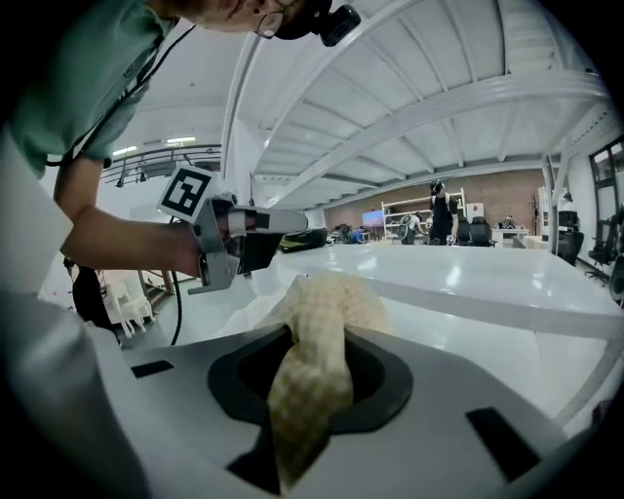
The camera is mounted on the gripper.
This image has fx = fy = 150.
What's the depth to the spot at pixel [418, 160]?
48.8 centimeters

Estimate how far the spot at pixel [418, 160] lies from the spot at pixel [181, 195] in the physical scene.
77.2 centimeters

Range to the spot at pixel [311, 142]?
96.3 centimeters

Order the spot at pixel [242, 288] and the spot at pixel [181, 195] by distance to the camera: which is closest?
the spot at pixel [181, 195]

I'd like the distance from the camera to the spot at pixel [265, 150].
93.3 centimeters

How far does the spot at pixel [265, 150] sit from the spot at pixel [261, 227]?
107.4 centimeters

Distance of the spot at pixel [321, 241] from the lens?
128.6 centimeters

